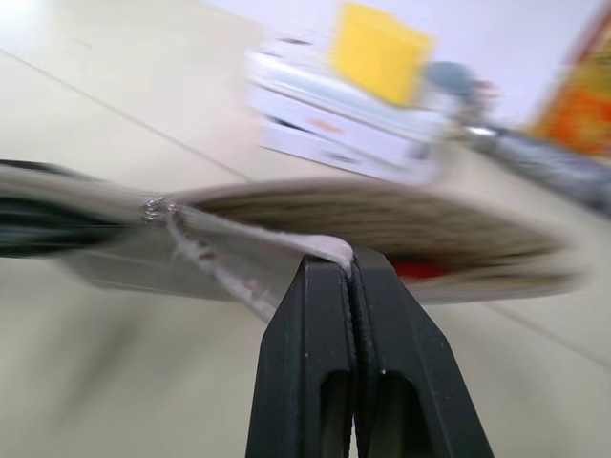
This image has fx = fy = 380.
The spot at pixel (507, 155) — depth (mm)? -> about 454 millimeters
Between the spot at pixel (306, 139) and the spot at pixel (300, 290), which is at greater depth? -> the spot at pixel (306, 139)
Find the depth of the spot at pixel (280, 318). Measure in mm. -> about 69 millimeters
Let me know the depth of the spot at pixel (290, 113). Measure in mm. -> about 382 millimeters
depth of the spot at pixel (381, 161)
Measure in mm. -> about 383 millimeters
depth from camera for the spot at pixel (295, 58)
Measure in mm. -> about 379 millimeters
